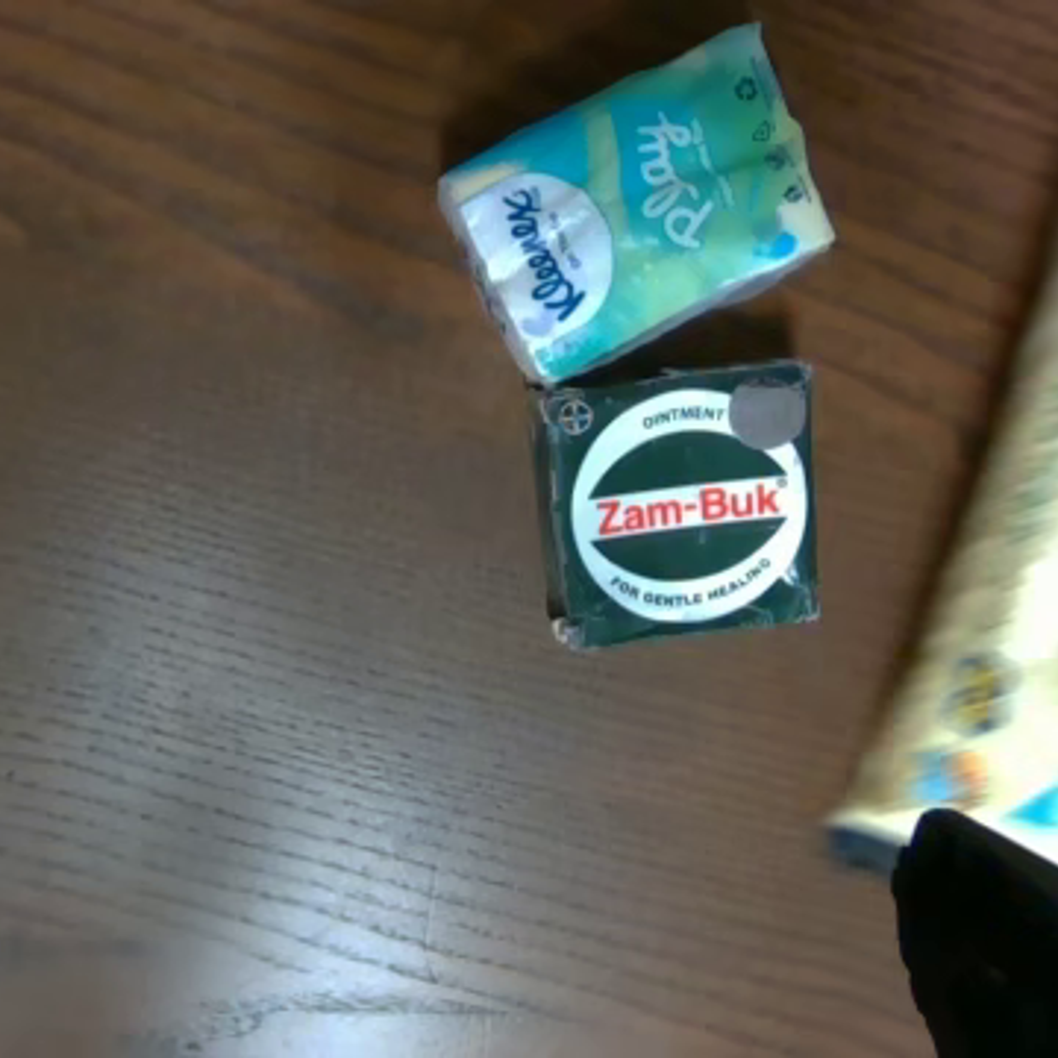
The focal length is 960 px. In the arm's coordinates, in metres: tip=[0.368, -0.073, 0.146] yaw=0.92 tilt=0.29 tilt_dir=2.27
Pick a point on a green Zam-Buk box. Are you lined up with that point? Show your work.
Green Zam-Buk box: at (668, 454)
Going straight down, the gripper lands at: (389, 557)
Offset right in the picture ≈ 0.064 m
Offset up in the picture ≈ 0.030 m
Picture right, in the arm's axes = (cos(yaw), sin(yaw)) = (cos(0.92), sin(0.92)) = (0.606, 0.796)
Picture up, in the arm's axes = (-sin(yaw), cos(yaw)) = (-0.796, 0.606)
Move = offset right × picture right + offset up × picture up = 0.064 × (0.606, 0.796) + 0.030 × (-0.796, 0.606) = (0.015, 0.069) m
Goal = tip + move = (0.368, -0.073) + (0.015, 0.069) = (0.383, -0.004) m
Length of the move = √(0.015² + 0.069²) = 0.071 m
Lined up (within 0.02 m)? 0.071 ≥ 0.02, so no
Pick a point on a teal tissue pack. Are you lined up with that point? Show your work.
Teal tissue pack: at (636, 210)
Going straight down, the gripper lands at: (389, 557)
Offset right in the picture ≈ 0.050 m
Offset up in the picture ≈ 0.082 m
Picture right, in the arm's axes = (cos(yaw), sin(yaw)) = (cos(0.92), sin(0.92)) = (0.606, 0.796)
Picture up, in the arm's axes = (-sin(yaw), cos(yaw)) = (-0.796, 0.606)
Move = offset right × picture right + offset up × picture up = 0.050 × (0.606, 0.796) + 0.082 × (-0.796, 0.606) = (-0.035, 0.089) m
Goal = tip + move = (0.368, -0.073) + (-0.035, 0.089) = (0.333, 0.016) m
Length of the move = √((-0.035)² + 0.089²) = 0.096 m
Lined up (within 0.02 m)? 0.096 ≥ 0.02, so no
